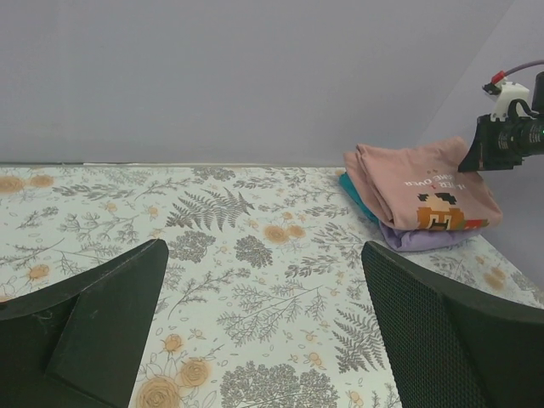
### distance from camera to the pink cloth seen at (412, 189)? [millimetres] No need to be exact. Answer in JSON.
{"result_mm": 617}

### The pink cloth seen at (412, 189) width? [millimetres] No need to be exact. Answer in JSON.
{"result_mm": 252}

